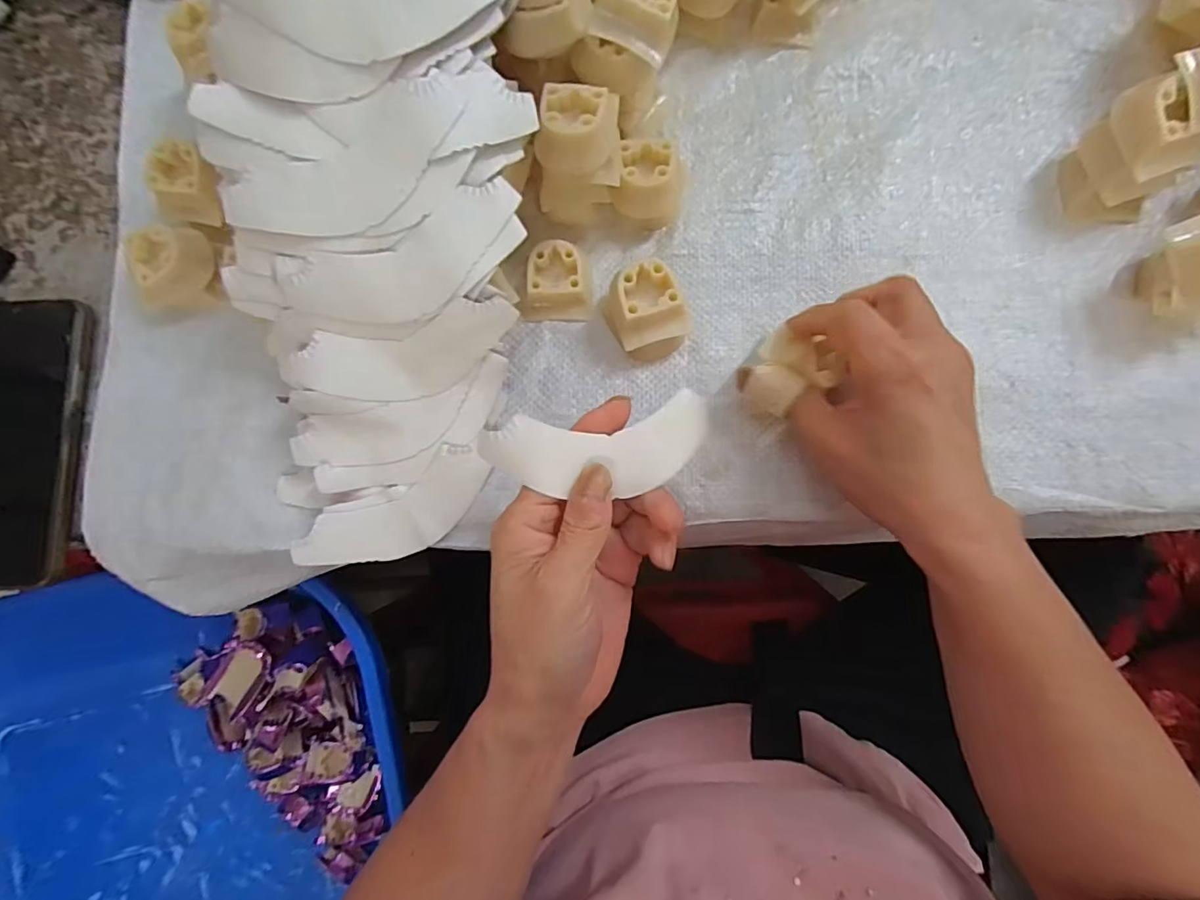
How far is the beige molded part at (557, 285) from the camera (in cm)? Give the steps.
Opposite edges: (557, 239), (557, 320)
True size ≈ 4.5 cm
Size in pixels = 320 - 239 = 81 px
Focal length ≈ 520 px
Distance from the camera = focal length · true size / size in pixels = 520 · 4.5 / 81 = 28.9 cm
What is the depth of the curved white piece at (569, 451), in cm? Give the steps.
Opposite edges: (481, 456), (708, 421)
True size ≈ 10.0 cm
Size in pixels = √((708 - 481)² + (456 - 421)²) = 230 px
Distance from the camera = focal length · true size / size in pixels = 520 · 10.0 / 230 = 22.6 cm
